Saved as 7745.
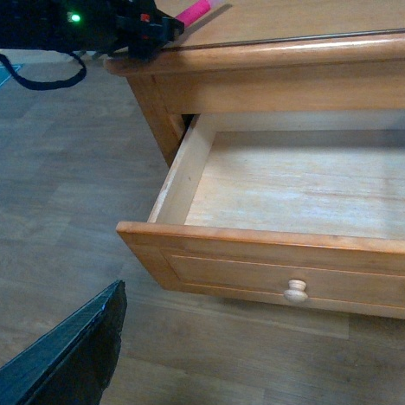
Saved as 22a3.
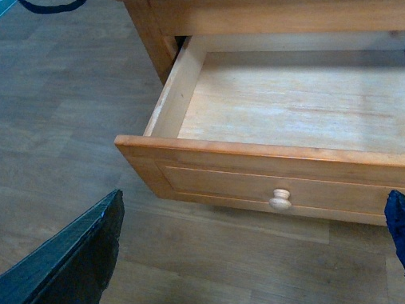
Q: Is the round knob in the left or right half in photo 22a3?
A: right
